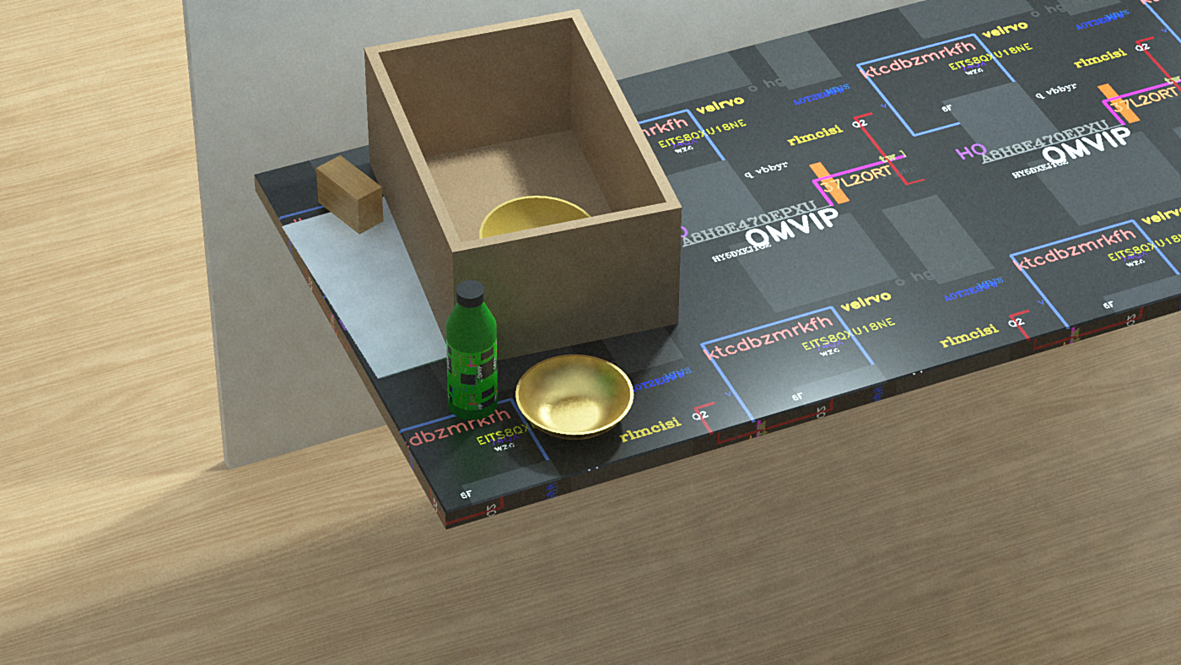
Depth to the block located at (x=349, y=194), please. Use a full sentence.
From the look of it, the block located at (x=349, y=194) is 3.92 m from the camera.
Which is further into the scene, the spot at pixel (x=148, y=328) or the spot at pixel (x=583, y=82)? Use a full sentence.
Of the spot at pixel (x=148, y=328) and the spot at pixel (x=583, y=82), the camera is farther from the spot at pixel (x=148, y=328).
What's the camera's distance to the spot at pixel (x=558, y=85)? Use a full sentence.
The camera sees the spot at pixel (x=558, y=85) at a depth of 4.04 m.
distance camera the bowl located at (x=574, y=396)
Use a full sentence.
From the look of it, the bowl located at (x=574, y=396) is 3.74 m from the camera.
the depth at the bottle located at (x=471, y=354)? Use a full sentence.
The range from the camera to the bottle located at (x=471, y=354) is 3.65 m.
